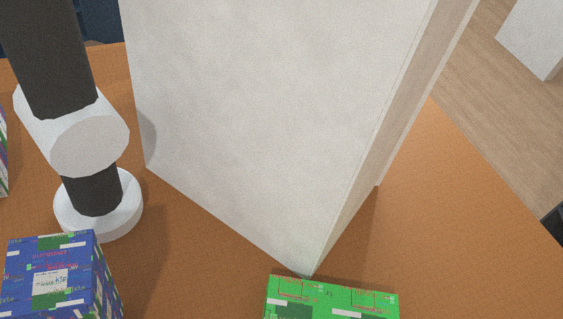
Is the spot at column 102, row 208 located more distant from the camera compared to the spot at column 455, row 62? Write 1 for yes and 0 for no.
0
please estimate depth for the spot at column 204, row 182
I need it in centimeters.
Approximately 61.6 centimetres
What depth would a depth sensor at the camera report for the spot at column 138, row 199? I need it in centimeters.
Approximately 62.6 centimetres
